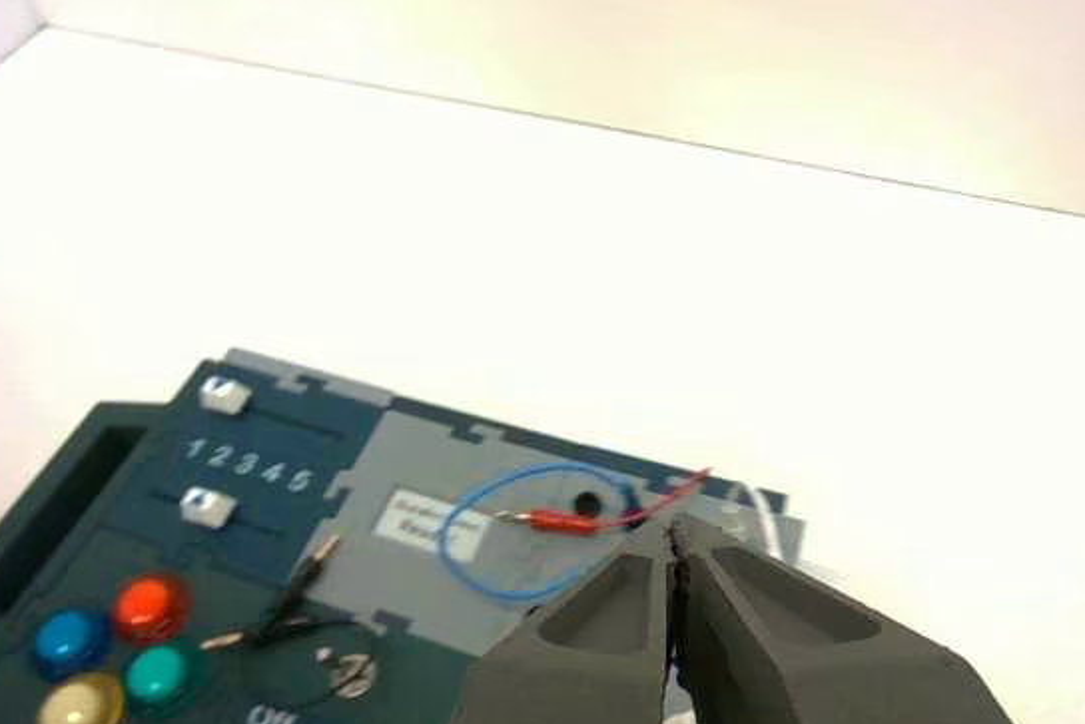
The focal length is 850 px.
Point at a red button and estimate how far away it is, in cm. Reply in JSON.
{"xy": [152, 603], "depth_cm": 36.0}
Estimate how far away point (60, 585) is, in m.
0.377
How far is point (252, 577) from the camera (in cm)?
37.4
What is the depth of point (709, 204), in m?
0.601
